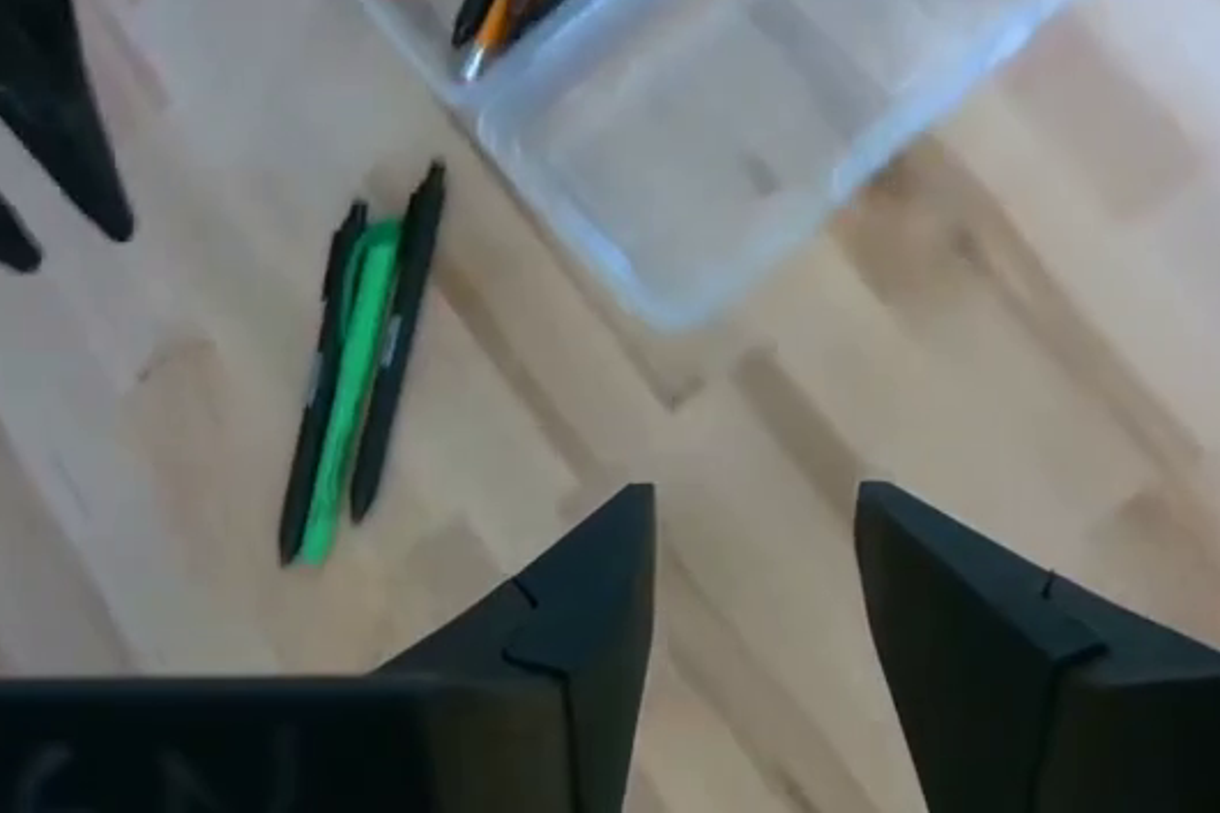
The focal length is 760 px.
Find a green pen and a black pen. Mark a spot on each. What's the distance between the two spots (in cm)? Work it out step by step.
Green pen: pixel (374, 256), depth: about 29.0 cm
Black pen: pixel (424, 206), depth: about 29.5 cm
Gap in the image plane: about 2.7 cm
Depth gap = 29.5 - 29.0 = 0.5 cm
Straight-line distance = sqrt(gap in the image plane^2 + depth gap^2) = sqrt(2.7^2 + 0.5^2) = 2.7 cm
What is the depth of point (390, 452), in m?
0.291
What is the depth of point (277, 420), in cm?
29.5
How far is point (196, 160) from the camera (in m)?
0.311
